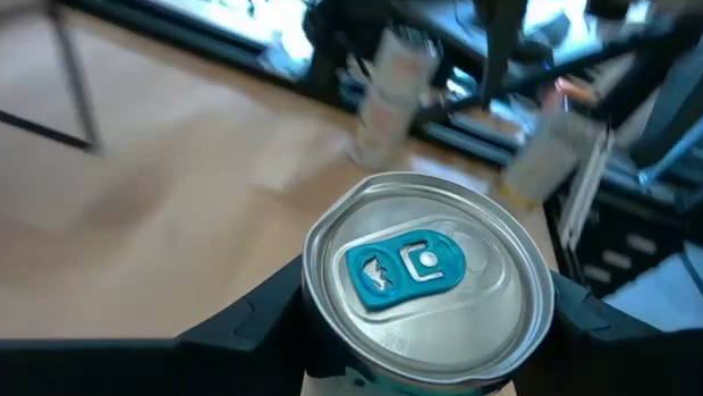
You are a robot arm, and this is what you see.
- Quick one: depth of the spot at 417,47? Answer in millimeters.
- 349 mm
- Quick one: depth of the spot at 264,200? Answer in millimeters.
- 370 mm
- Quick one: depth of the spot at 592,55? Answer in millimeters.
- 412 mm
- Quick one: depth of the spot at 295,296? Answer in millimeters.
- 75 mm
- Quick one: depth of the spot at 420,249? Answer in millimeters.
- 79 mm
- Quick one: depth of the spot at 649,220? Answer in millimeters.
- 528 mm
